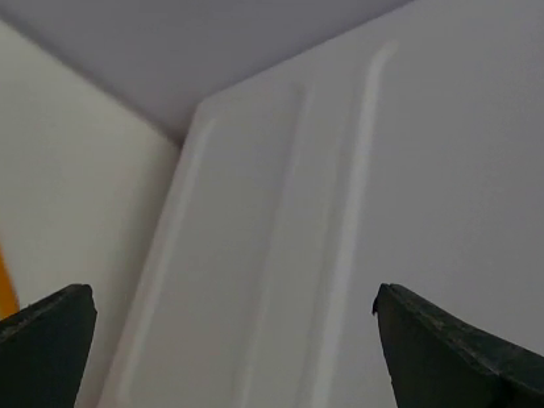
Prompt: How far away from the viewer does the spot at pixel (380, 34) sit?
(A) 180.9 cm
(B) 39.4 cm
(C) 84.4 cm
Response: (B) 39.4 cm

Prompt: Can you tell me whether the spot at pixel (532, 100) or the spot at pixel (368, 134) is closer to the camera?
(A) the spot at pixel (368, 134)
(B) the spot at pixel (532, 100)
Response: (B) the spot at pixel (532, 100)

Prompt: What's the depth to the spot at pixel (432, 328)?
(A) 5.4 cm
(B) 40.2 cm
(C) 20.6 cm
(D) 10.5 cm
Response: (D) 10.5 cm

